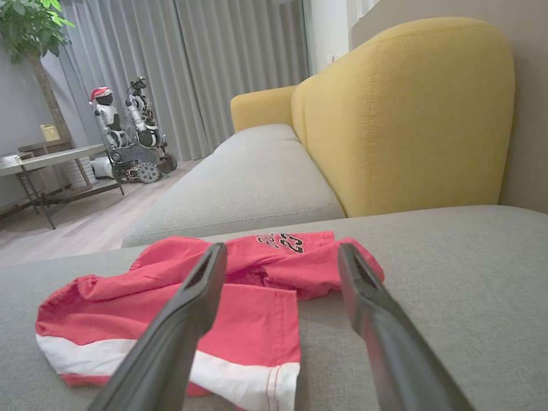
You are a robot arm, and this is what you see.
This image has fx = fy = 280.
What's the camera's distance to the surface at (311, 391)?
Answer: 19.4 centimeters.
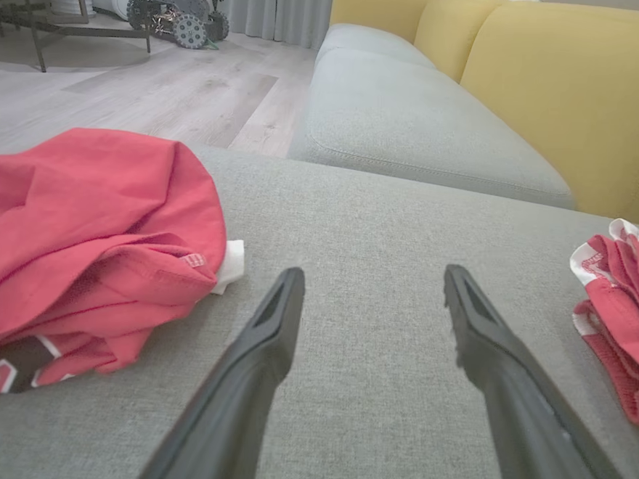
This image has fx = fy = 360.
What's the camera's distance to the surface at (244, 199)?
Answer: 34.4 centimeters.
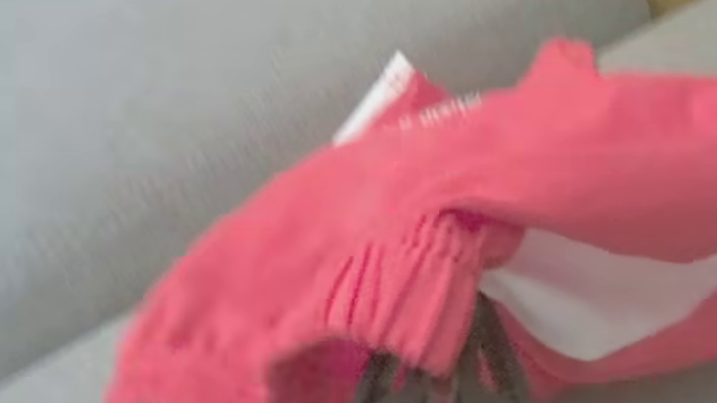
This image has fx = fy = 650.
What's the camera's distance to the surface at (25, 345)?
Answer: 36.0 centimeters.
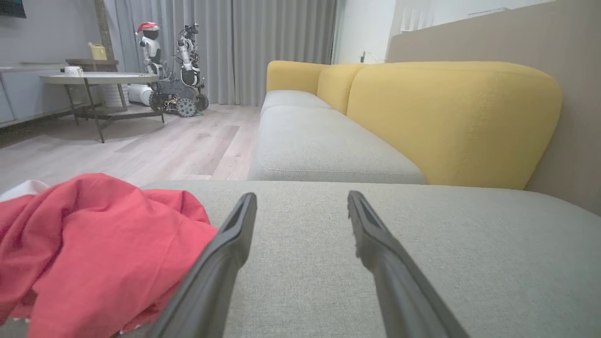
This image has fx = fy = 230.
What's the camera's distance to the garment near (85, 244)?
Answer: 17.4 centimeters.
